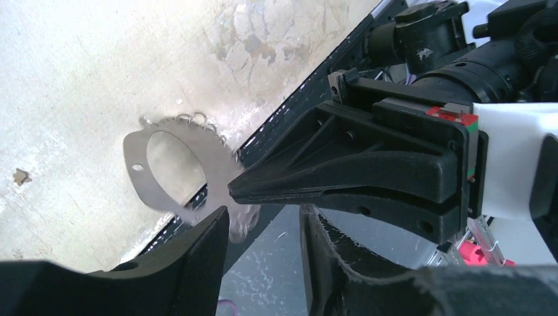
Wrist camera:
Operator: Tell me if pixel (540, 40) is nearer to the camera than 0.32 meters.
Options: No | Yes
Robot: Yes
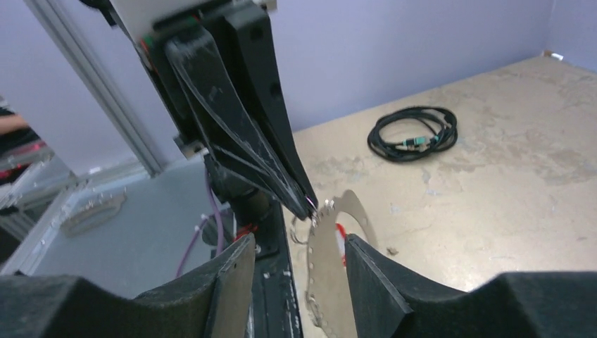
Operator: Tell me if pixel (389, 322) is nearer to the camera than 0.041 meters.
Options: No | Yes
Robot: No
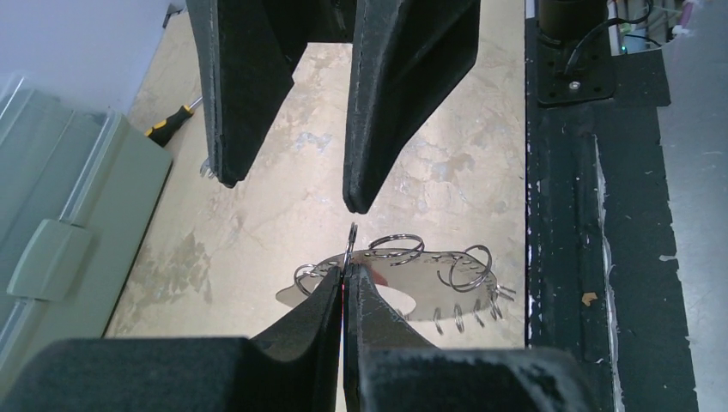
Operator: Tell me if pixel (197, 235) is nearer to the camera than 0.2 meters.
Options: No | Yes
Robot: No
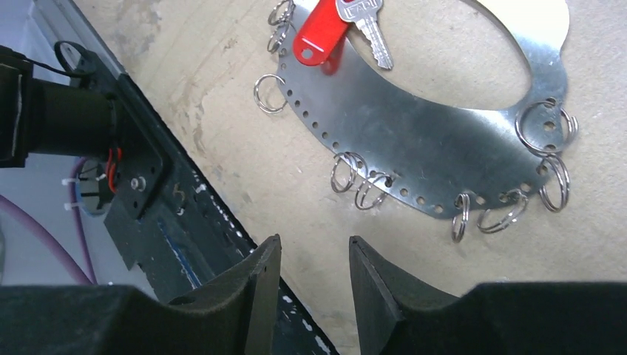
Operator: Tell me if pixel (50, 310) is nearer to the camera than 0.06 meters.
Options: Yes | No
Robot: Yes
